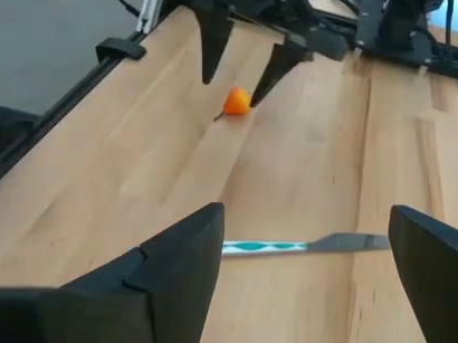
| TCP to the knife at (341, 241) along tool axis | 7.8 inches |
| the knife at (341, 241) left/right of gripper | right |
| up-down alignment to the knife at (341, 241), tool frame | 5.6 inches down |
